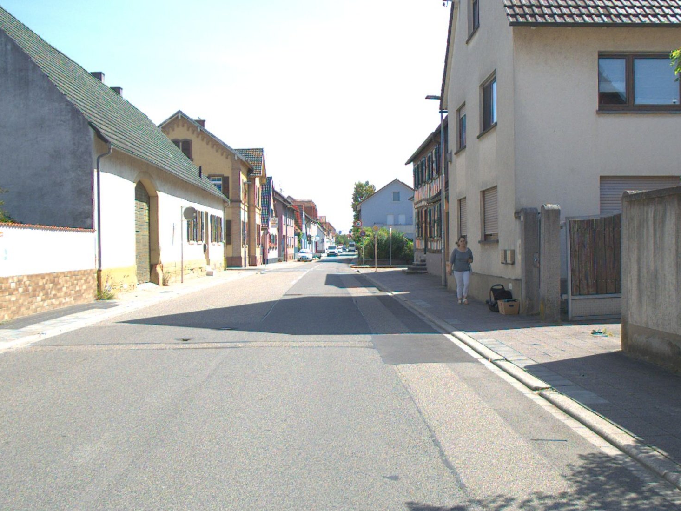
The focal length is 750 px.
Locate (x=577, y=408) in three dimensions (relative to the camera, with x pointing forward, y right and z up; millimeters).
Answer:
(6857, 2182, -1347)

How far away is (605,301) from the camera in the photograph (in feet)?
45.8

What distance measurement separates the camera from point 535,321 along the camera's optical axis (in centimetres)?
1408

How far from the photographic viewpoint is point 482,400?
7443 mm

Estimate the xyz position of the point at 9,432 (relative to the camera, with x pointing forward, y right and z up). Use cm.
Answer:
(667, -288, -147)

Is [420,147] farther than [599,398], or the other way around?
[420,147]

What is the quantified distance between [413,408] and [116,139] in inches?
744

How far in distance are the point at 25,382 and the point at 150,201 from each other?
21.8 metres

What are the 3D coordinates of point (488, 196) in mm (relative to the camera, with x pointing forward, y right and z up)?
(19213, 3829, 1450)

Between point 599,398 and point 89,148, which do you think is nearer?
point 599,398

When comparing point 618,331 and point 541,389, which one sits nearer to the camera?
point 541,389

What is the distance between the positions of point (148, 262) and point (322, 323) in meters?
16.2

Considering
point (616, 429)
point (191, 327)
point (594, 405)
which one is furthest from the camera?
point (191, 327)

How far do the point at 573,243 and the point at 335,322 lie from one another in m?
4.90

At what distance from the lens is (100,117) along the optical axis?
2506 cm

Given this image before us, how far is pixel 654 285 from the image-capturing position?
358 inches

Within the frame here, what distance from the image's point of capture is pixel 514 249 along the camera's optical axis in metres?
16.2

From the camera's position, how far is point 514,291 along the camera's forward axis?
16.1 m

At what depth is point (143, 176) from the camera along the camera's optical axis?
27.6 meters

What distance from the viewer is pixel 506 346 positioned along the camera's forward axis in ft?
36.1

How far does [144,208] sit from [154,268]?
97.1 inches

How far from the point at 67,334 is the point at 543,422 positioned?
1029cm

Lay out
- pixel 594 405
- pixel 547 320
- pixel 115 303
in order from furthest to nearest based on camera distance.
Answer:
pixel 115 303 > pixel 547 320 > pixel 594 405
